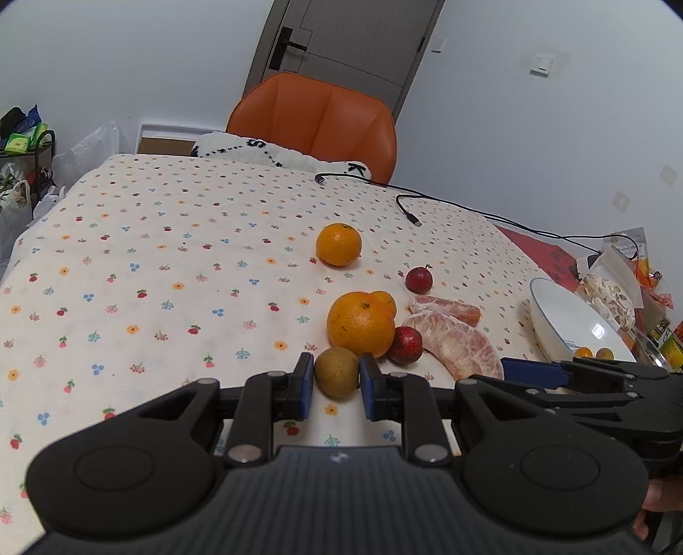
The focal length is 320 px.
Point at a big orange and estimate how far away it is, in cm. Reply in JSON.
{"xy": [359, 320], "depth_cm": 18.0}
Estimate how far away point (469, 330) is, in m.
0.214
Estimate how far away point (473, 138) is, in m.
1.210
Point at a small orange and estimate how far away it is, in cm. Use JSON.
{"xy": [337, 243], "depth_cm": 26.2}
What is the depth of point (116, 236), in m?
0.207
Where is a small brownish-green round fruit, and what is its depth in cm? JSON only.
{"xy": [335, 365], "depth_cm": 15.3}
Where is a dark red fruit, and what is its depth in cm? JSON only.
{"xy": [406, 347], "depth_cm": 19.3}
